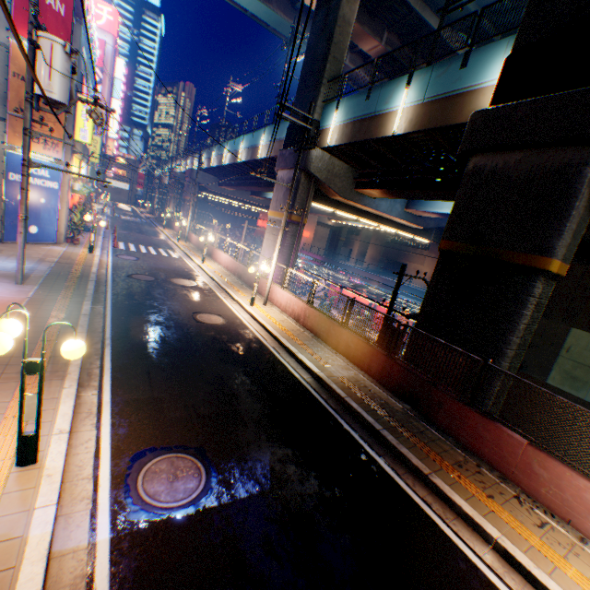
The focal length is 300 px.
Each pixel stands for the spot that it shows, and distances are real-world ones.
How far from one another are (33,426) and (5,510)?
5.12ft

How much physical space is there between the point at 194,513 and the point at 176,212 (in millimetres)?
55074

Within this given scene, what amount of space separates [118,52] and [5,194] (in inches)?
2448

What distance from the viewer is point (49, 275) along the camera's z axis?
12070mm

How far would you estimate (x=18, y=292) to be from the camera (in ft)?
32.0

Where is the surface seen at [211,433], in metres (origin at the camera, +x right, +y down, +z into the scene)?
(-1.71, 2.85, 6.06)

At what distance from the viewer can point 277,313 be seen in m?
14.8

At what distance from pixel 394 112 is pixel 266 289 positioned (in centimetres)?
1023

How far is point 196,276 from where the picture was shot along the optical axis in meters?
19.4

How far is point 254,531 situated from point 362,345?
279 inches

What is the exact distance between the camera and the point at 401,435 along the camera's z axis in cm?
729

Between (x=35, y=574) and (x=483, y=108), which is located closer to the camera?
(x=35, y=574)

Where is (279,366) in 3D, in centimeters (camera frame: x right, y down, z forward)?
(-50, 236, 975)

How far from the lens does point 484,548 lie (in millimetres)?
5035

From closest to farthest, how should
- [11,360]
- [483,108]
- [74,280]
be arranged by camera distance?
[11,360]
[483,108]
[74,280]

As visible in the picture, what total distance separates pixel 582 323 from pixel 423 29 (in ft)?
95.7

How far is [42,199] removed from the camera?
623 inches

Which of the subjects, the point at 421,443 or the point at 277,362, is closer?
the point at 421,443

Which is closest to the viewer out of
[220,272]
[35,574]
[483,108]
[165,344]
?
[35,574]

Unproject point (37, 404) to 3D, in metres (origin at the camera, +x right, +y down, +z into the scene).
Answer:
(-3.59, 1.52, 4.11)

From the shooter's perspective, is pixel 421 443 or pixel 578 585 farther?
pixel 421 443

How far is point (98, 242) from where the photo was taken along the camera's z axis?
68.1 ft

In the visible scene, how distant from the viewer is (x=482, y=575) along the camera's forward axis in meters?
4.58
